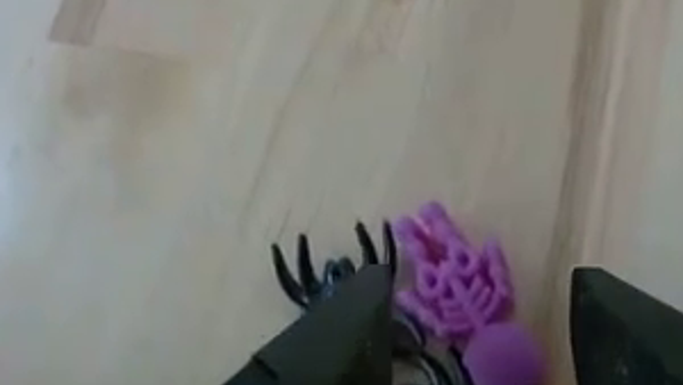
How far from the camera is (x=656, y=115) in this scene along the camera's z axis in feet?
0.414

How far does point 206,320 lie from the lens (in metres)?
0.139

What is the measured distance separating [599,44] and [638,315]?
65 mm

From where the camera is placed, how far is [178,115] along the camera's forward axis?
0.506ft

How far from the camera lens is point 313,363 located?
0.075m

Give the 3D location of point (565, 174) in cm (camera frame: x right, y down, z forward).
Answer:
(4.0, -0.3, 12.8)

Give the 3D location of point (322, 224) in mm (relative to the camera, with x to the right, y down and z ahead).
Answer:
(-3, 6, 138)

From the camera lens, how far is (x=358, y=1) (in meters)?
0.150

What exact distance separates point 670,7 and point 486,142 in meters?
0.043

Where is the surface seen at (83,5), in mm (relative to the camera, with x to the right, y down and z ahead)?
(-57, -42, 170)

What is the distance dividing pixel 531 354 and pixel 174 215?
7.4 centimetres

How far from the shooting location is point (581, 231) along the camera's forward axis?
0.407 feet

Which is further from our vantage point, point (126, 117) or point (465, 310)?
point (126, 117)

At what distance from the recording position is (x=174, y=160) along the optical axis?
0.496ft

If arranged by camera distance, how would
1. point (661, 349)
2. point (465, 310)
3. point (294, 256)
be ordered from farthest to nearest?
point (294, 256)
point (465, 310)
point (661, 349)

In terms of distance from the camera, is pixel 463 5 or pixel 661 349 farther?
pixel 463 5

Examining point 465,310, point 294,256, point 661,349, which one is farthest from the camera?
point 294,256

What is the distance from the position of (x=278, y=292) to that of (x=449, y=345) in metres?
0.034

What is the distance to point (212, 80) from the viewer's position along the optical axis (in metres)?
0.154

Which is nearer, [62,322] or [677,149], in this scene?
[677,149]

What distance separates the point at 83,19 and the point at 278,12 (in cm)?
4.6

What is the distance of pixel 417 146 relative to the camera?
137mm

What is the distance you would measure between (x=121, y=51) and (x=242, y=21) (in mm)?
28
